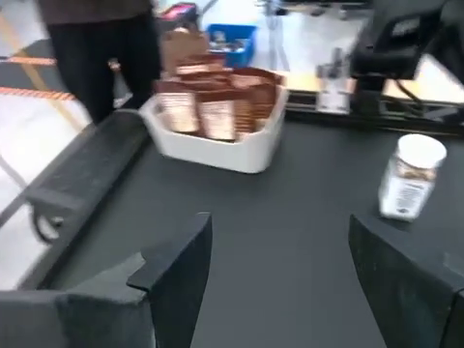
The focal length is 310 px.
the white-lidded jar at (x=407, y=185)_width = 5.4 cm
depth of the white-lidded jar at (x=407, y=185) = 35.6 cm
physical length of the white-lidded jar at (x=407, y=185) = 11.0 cm
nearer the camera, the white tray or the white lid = the white lid
